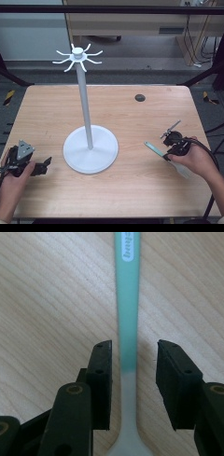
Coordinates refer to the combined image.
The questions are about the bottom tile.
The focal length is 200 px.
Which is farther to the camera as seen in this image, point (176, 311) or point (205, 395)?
point (176, 311)

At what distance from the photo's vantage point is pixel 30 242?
12.3 centimetres

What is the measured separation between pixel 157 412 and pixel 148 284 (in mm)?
80

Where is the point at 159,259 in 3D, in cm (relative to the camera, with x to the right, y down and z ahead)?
(2.9, -5.2, 12.4)

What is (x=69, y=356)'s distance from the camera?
0.125m

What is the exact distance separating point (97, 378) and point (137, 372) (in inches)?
2.27

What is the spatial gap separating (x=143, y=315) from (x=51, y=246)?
69 millimetres

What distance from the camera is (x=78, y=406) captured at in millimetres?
61

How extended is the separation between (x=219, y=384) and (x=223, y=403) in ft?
0.036

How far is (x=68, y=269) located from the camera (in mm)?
124

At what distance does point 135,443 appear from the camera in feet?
0.417

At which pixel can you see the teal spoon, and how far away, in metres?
(129,325), 0.123 metres

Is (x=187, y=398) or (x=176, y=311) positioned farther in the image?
(x=176, y=311)

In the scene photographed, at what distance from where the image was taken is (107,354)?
0.280ft

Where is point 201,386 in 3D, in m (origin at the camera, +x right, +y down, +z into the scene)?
(0.032, 0.015, 0.071)

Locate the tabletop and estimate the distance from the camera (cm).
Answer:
(5, 302), 12.4 cm

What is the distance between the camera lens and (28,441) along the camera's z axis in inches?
2.51

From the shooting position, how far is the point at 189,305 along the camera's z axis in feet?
0.408
